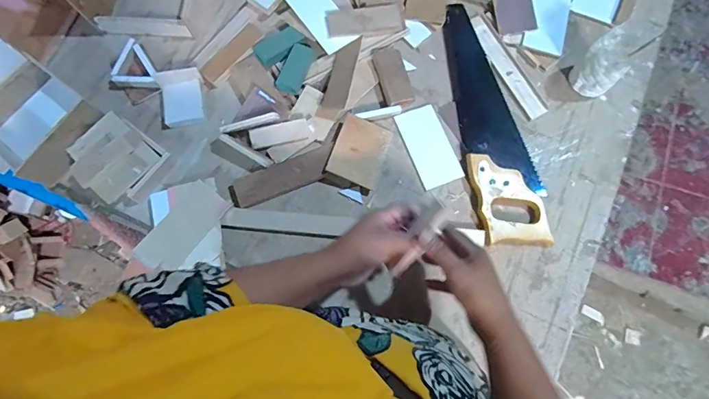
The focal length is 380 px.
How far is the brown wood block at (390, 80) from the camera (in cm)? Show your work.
Opposite edges: (384, 48), (403, 106)
Real size ≈ 9.9 cm
Size in pixels = √((403 − 384)² + (106 − 48)²) = 61 px
Distance = focal length × real size / size in pixels = 380 × 9.9 / 61 = 61.7 cm
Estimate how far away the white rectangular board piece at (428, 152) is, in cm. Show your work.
Opposite edges: (411, 109), (445, 183)
Real size ≈ 12.9 cm
Size in pixels = √((445 − 411)² + (183 − 109)²) = 81 px
Distance = focal length × real size / size in pixels = 380 × 12.9 / 81 = 60.5 cm
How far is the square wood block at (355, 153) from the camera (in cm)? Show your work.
Opposite edges: (370, 121), (349, 182)
Real size ≈ 9.9 cm
Size in pixels = √((370 − 349)² + (182 − 121)²) = 65 px
Distance = focal length × real size / size in pixels = 380 × 9.9 / 65 = 57.9 cm
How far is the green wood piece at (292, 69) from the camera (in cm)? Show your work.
Opposite edges: (305, 44), (284, 93)
Real size ≈ 8.7 cm
Size in pixels = √((305 − 284)² + (93 − 44)²) = 53 px
Distance = focal length × real size / size in pixels = 380 × 8.7 / 53 = 62.4 cm
